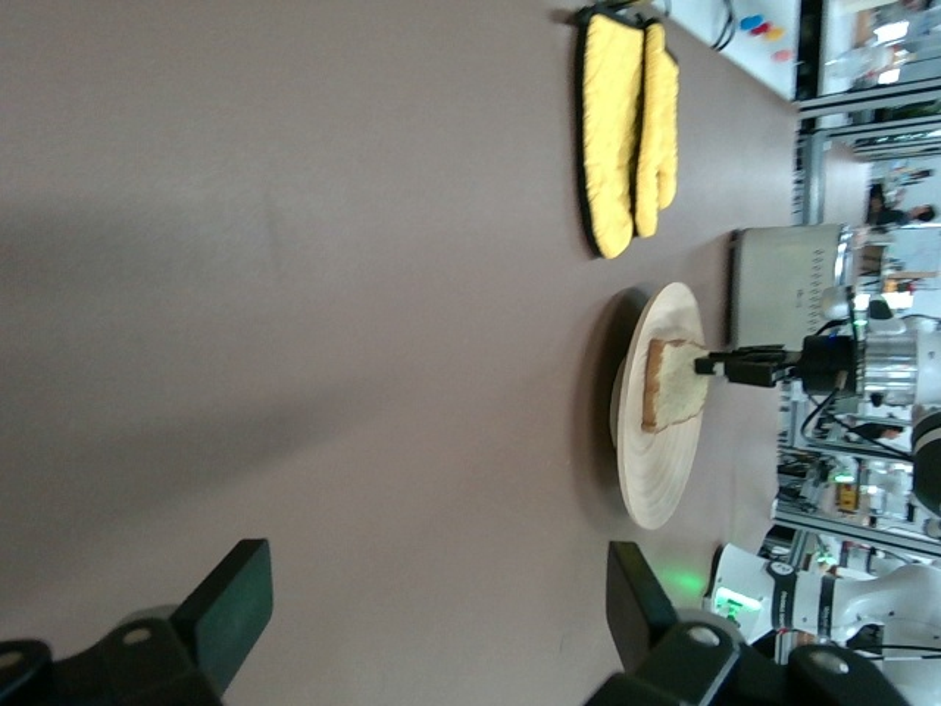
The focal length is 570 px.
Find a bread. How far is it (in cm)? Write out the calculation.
Pixel: (674, 390)
Endpoints: (673, 424), (678, 340)
Size in the image = sqrt((678 - 673)^2 + (424 - 340)^2) = 84 px
Real size: about 10.9 cm
Depth = focal length * real size / size in the image = 570 * 10.9 / 84 = 74.0 cm
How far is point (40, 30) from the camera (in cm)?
21.2
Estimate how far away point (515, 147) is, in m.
0.467
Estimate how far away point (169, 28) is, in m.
0.248
